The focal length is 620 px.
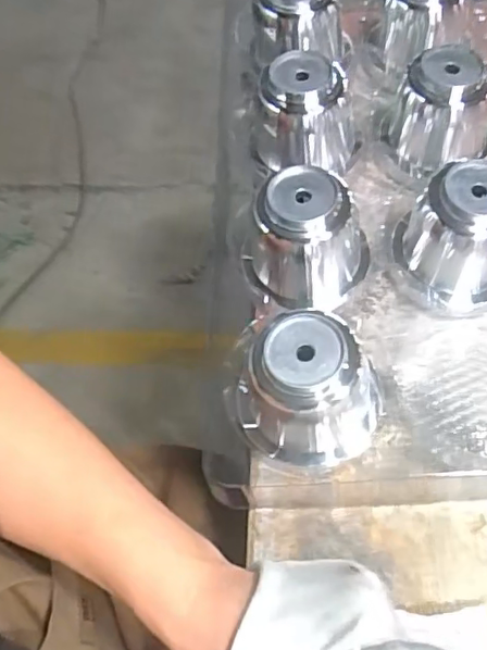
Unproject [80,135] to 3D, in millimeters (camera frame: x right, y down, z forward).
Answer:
(-373, -447, 1533)

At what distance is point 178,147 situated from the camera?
151.7 cm

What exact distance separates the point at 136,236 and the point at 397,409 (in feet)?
3.541

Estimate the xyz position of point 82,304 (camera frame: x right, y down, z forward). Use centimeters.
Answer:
(-33.1, -4.3, 136.5)

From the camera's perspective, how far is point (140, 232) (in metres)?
1.403

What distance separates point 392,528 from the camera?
36.6 cm

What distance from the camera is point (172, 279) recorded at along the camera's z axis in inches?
52.77

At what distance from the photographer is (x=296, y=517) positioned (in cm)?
37.8

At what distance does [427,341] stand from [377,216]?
113mm

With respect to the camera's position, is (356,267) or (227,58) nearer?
(356,267)

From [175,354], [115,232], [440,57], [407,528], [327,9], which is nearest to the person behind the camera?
[407,528]

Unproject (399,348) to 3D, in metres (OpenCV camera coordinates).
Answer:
(0.108, 0.016, 0.419)

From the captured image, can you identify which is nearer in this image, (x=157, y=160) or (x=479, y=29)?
(x=479, y=29)

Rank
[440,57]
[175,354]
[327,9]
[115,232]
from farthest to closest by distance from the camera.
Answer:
[115,232], [175,354], [327,9], [440,57]

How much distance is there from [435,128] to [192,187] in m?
1.055

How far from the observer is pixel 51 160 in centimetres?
155.7

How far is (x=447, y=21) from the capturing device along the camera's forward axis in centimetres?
49.1

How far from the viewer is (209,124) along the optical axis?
62.08 inches

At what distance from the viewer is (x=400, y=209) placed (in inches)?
18.67

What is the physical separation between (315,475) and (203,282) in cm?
96.0

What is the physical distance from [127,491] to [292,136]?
276mm

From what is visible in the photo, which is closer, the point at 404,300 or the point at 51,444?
the point at 51,444

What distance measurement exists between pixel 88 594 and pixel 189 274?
98.2 cm
